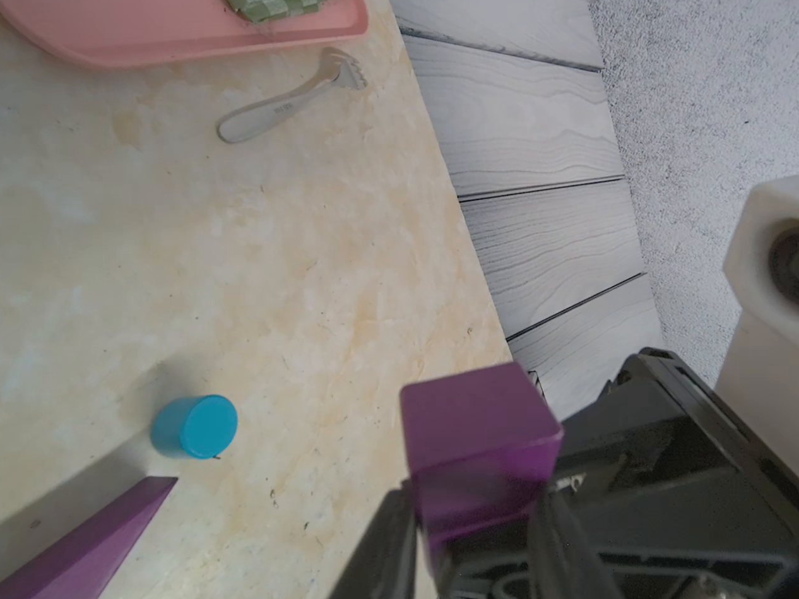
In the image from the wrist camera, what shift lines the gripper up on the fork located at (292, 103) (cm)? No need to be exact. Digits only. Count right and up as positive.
[-14, 4]

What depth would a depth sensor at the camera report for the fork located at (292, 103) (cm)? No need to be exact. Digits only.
34

